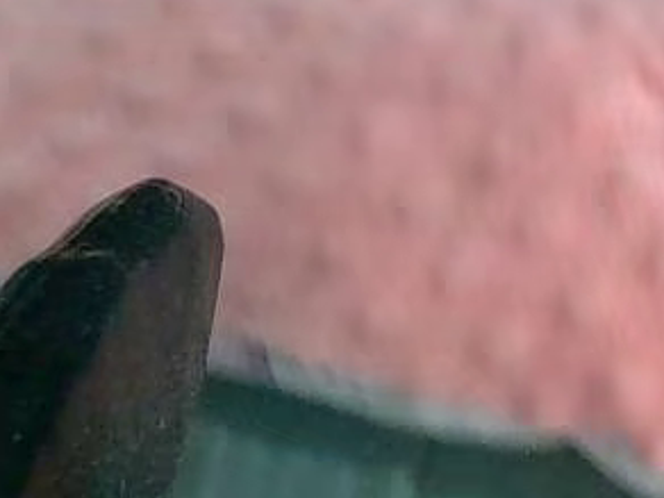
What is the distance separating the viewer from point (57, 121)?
0.210m

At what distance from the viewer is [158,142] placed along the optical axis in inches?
8.06

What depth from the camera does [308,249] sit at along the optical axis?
0.195 metres

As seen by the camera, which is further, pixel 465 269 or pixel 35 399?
pixel 465 269

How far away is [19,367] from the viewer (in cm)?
7.0

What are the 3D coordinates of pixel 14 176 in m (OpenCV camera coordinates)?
(-0.067, -0.016, 0.208)

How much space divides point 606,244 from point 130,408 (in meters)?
0.128

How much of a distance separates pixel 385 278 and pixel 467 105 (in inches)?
1.62

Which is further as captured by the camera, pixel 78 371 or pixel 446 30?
pixel 446 30

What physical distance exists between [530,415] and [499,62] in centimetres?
7.5

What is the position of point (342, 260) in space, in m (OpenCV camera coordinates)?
(0.002, 0.002, 0.193)

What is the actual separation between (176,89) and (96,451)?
0.146 meters

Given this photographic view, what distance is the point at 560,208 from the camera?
18.7 cm

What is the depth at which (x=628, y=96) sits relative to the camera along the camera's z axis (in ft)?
0.631

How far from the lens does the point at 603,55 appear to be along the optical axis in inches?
7.78

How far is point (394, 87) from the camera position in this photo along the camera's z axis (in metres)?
0.201

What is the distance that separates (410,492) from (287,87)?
120mm

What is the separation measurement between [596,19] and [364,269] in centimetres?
7.9

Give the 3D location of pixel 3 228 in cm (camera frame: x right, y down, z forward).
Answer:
(-6.8, -0.5, 20.6)

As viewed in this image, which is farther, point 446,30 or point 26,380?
point 446,30

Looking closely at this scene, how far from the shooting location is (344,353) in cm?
19.3
